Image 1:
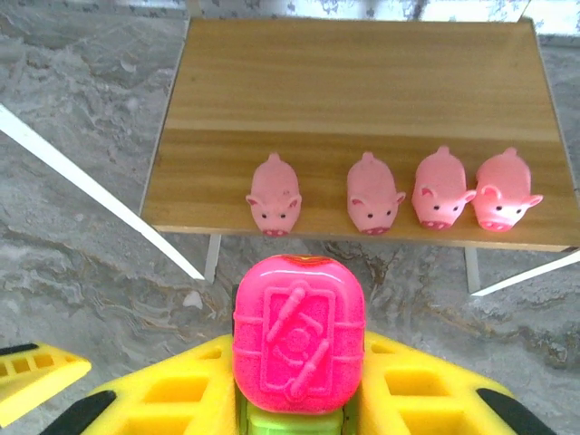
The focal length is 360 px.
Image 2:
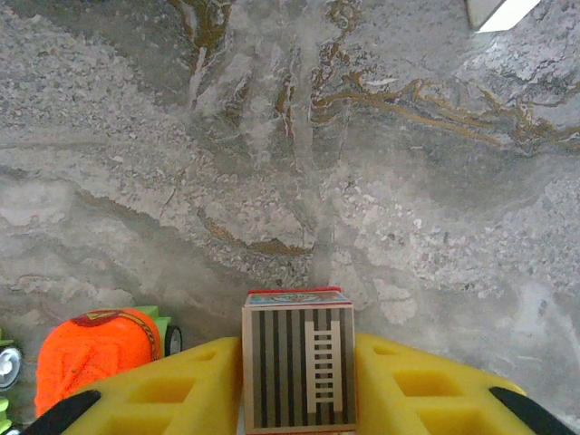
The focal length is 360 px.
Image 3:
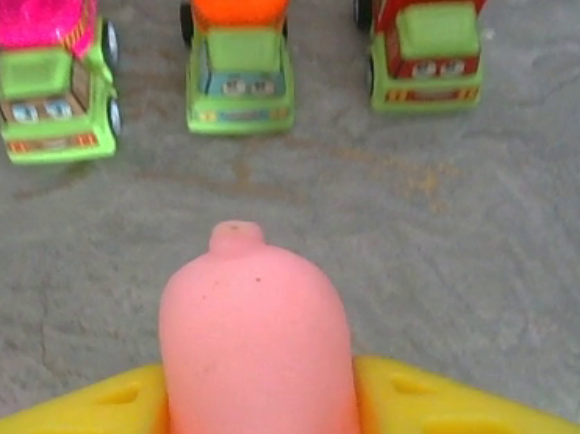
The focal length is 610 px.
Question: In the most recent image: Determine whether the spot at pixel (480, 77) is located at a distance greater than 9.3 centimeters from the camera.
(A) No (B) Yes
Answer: (B)

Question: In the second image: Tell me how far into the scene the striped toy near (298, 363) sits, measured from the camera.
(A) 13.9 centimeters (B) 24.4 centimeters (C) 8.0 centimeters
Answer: (C)

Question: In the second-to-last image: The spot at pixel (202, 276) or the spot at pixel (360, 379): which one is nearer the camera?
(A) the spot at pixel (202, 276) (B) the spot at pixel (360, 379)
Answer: (B)

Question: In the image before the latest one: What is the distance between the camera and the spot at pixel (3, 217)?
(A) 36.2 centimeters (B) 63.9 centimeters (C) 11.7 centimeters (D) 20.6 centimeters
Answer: (C)

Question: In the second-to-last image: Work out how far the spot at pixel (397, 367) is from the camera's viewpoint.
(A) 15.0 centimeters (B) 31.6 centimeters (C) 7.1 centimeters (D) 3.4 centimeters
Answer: (C)

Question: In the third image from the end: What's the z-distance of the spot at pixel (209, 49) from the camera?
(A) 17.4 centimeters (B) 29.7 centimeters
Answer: (B)

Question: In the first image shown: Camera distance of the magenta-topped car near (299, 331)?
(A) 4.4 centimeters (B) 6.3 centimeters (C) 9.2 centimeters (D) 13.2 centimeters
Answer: (B)

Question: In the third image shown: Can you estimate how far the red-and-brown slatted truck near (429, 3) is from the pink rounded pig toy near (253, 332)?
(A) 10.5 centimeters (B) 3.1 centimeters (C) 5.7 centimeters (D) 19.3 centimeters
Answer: (A)

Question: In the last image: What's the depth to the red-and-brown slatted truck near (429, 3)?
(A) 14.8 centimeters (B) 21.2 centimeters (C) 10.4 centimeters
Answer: (A)

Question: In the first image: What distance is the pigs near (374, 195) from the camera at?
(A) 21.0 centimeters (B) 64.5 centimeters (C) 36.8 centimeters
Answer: (A)

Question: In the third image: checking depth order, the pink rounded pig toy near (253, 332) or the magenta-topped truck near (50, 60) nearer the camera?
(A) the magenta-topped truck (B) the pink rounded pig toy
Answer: (B)

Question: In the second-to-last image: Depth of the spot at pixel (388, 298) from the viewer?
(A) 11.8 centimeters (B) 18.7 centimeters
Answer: (A)

